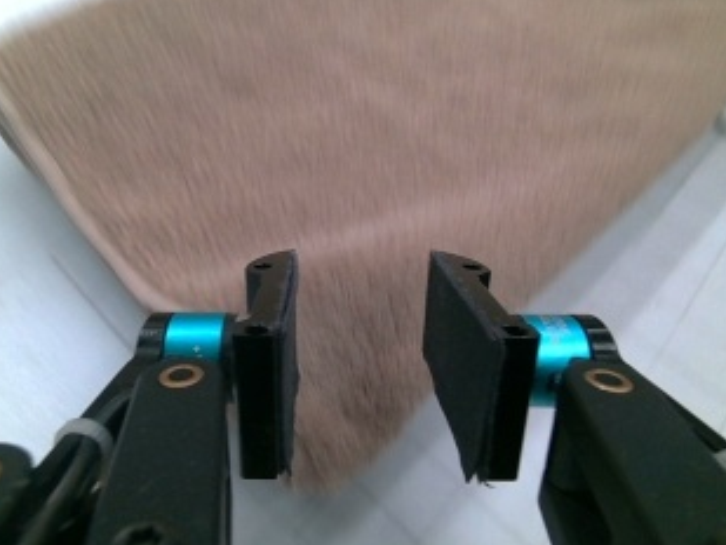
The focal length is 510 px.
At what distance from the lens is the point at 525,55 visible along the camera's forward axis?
24.8cm

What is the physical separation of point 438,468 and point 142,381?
100mm

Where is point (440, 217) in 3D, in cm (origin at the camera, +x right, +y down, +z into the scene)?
(2.7, -2.0, 18.7)

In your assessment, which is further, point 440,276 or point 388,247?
point 388,247

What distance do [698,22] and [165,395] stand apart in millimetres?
332

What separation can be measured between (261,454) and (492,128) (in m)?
0.18

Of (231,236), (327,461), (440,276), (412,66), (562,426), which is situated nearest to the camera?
(562,426)

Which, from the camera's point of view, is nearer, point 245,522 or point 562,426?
point 562,426

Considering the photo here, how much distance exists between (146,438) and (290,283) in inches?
1.57

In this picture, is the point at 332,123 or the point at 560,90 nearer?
the point at 332,123

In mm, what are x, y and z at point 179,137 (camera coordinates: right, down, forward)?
(-69, -51, 185)

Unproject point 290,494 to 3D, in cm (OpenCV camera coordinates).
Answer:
(-1.9, 5.7, 13.0)

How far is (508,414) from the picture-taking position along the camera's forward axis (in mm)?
79

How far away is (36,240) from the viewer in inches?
6.45

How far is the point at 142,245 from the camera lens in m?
0.16

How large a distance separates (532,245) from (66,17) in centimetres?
19.0

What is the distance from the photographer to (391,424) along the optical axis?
135mm

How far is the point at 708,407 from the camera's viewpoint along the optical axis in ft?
0.55

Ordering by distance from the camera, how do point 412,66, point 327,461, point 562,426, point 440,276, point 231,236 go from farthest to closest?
point 412,66, point 231,236, point 327,461, point 440,276, point 562,426

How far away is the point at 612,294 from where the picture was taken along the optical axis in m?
0.19

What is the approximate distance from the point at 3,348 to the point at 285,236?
94mm

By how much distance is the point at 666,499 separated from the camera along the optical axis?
5.4cm

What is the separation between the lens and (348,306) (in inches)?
6.17
